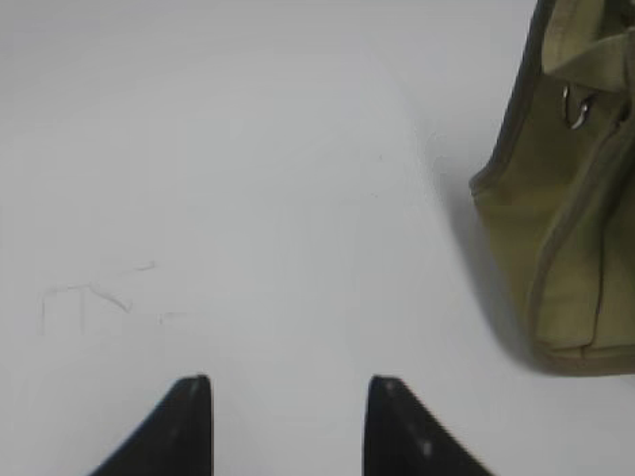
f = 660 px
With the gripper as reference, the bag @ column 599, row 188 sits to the right.
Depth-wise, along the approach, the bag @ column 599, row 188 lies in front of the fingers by twenty-two centimetres.
